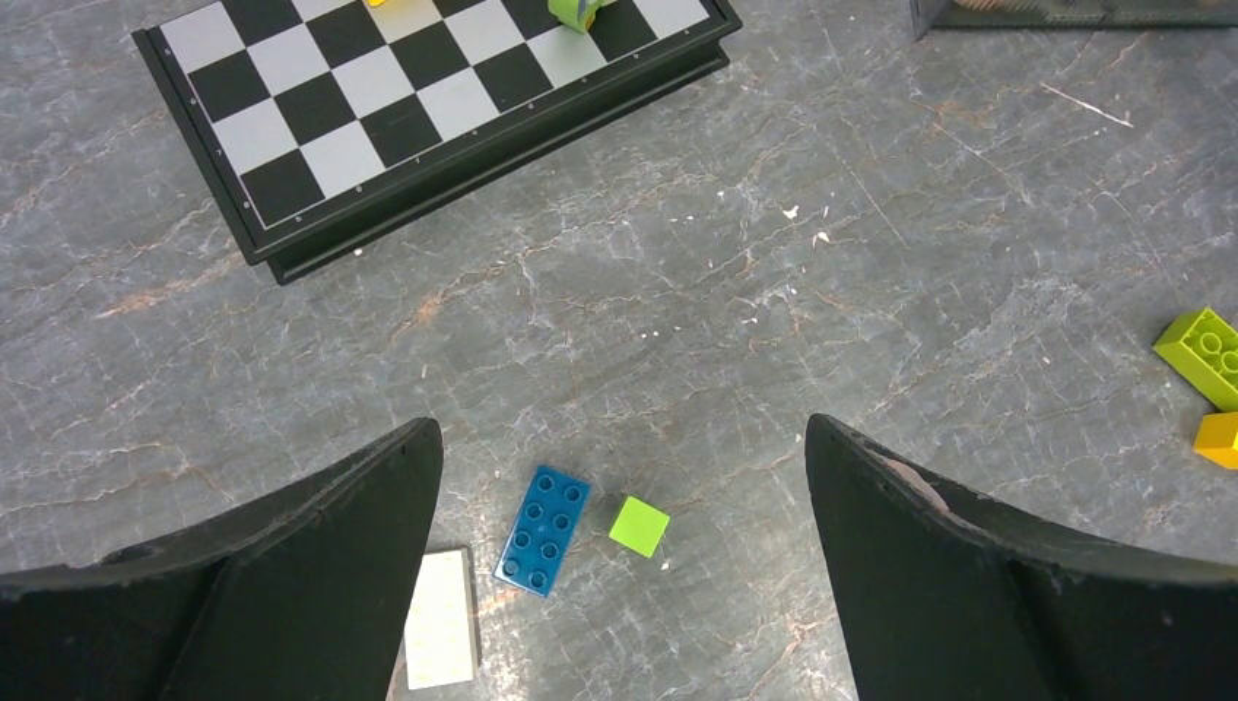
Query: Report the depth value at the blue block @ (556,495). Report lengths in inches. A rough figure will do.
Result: Roughly 14 in
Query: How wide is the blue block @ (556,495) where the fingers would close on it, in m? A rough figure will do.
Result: Roughly 0.03 m
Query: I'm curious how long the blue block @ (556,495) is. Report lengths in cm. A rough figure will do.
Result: Roughly 6 cm
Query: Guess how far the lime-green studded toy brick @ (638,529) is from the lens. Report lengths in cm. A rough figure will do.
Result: Roughly 33 cm
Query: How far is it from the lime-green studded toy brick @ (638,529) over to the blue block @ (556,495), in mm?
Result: Roughly 49 mm
